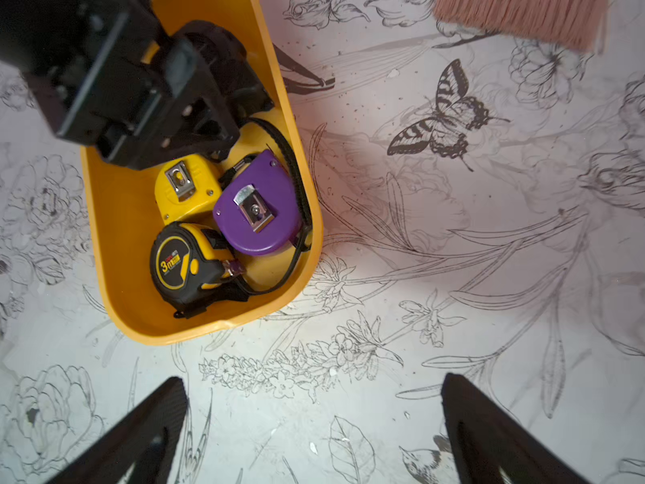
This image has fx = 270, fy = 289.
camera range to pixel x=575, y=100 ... 0.207 m
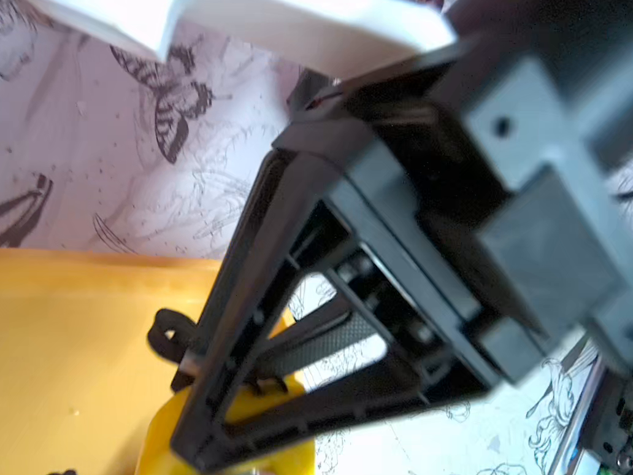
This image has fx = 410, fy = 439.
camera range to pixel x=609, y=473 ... 0.360 m
